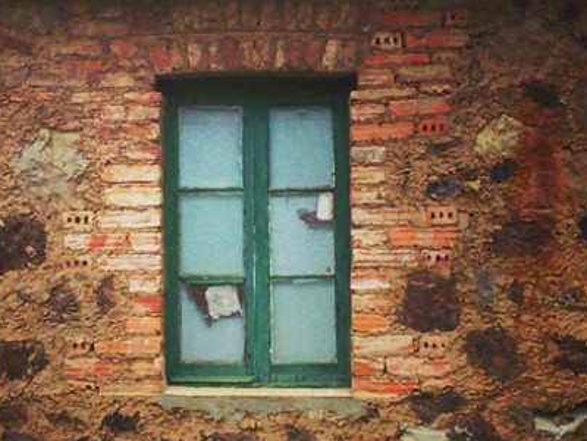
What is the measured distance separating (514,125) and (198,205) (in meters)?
1.34

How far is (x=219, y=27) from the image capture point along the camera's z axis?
349 centimetres

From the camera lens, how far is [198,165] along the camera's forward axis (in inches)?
143

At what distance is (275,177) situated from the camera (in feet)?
11.9

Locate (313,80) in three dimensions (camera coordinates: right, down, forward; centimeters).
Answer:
(8, -59, 360)

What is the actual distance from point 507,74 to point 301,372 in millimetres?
1483

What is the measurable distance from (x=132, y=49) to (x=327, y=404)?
65.5 inches

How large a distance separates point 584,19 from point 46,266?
7.87 ft

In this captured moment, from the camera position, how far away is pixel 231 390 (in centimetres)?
349

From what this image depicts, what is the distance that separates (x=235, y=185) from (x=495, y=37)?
4.01 feet

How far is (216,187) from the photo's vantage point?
11.8 feet

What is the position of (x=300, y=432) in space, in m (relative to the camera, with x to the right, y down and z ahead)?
(0.03, 0.85, 3.36)

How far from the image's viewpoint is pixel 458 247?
11.1 feet

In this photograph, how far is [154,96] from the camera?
3472 millimetres

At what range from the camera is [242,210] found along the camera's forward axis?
360cm

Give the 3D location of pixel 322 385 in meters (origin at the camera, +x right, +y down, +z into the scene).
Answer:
(0.12, 0.70, 3.55)

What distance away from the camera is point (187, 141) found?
3.63 meters

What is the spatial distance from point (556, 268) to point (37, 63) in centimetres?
227
